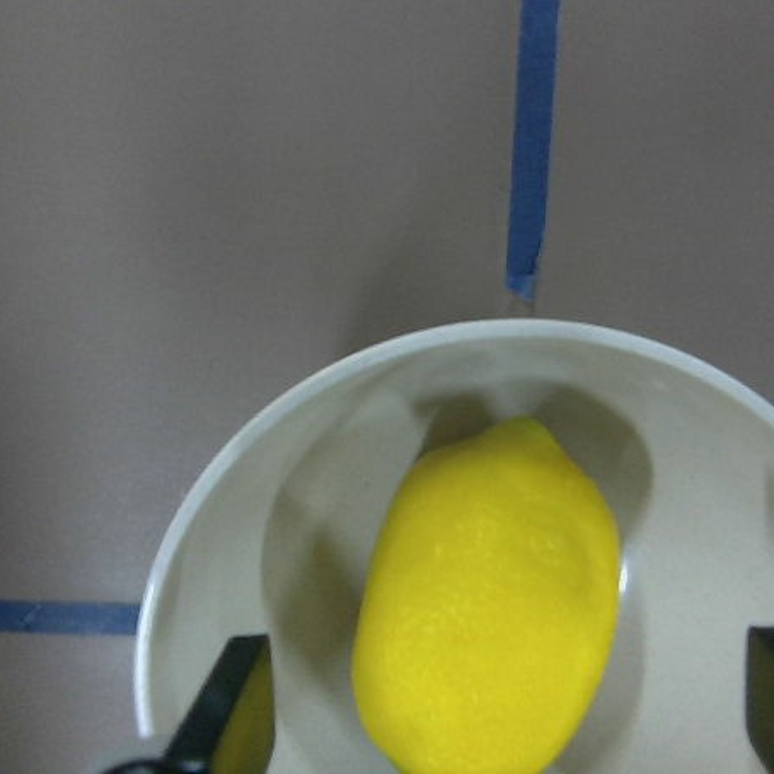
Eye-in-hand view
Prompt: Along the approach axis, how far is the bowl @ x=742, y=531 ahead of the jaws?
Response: Still 0.035 m.

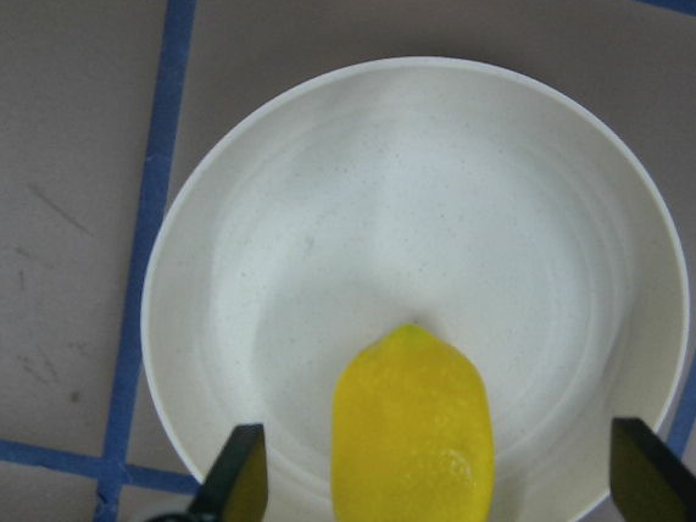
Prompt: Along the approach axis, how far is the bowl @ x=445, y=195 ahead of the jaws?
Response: Still 0.065 m.

